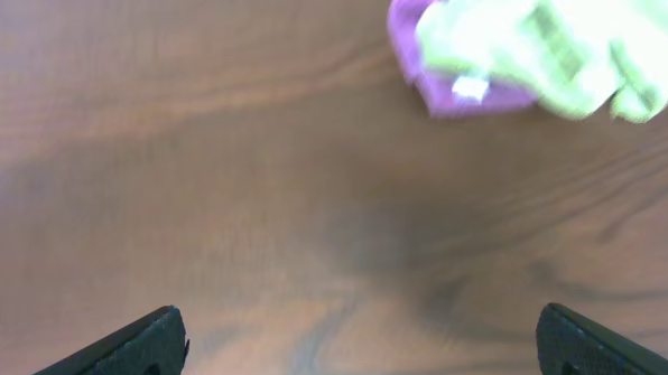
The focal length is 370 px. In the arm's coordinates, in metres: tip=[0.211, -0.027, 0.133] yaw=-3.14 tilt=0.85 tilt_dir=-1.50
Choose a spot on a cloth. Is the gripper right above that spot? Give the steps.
Cloth: pixel (584, 49)
Where the gripper would land: (374, 350)
Error right in the picture ≈ 0.152 m
Error up in the picture ≈ 0.195 m
Picture right, in the arm's axes = (cos(yaw), sin(yaw)) = (cos(-3.14), sin(-3.14)) = (-1.000, -0.002)
Picture up, in the arm's axes = (-sin(yaw), cos(yaw)) = (0.002, -1.000)
Move = error right · picture right + error up · picture up = 0.152 · (-1.000, -0.002) + 0.195 · (0.002, -1.000) = (-0.152, -0.195) m
Target = tip + move = (0.211, -0.027) + (-0.152, -0.195) = (0.059, -0.222) m
Distance to move = √((-0.152)² + (-0.195)²) = 0.247 m
Lined up (within 0.02 m)? 0.247 ≥ 0.02, so no
